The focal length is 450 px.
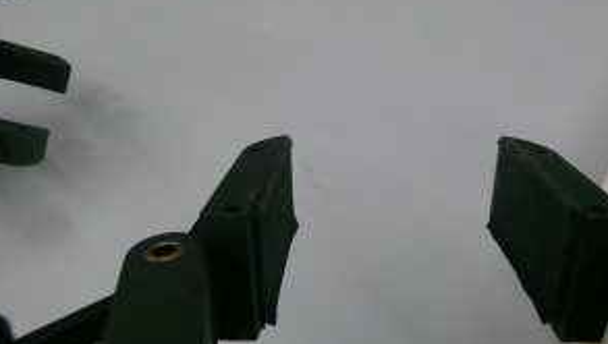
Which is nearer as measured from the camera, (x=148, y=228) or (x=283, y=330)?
(x=283, y=330)

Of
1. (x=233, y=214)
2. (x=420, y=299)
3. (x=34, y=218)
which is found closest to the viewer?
(x=233, y=214)

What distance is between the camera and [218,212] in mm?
74

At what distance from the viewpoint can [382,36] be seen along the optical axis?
1.058ft

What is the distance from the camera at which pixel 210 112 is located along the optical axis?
0.308 m

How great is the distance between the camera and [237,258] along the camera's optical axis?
0.076 meters

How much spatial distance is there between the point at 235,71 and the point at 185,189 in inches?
4.21

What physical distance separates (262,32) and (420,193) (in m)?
0.200

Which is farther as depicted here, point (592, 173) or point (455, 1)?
point (455, 1)

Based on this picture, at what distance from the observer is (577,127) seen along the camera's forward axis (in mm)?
233

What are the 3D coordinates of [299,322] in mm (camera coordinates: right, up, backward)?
(-1, -66, -202)

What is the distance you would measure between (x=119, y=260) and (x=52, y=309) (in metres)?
0.036

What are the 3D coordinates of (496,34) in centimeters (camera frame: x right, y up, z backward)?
(13.4, 9.6, -29.7)

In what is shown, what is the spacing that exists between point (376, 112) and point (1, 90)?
0.980 ft

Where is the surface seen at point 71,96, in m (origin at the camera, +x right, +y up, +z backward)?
(-0.172, 0.057, -0.356)

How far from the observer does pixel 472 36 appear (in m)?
0.301

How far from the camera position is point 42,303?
0.238 m

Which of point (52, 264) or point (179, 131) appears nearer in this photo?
point (52, 264)

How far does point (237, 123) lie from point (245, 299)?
0.744 ft

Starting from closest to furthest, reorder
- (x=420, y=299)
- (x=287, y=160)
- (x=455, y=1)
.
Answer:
(x=287, y=160), (x=420, y=299), (x=455, y=1)

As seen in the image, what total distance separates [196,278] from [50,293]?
21.2 centimetres

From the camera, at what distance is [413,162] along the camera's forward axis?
9.57 inches

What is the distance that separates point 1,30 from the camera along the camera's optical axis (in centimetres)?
45.0
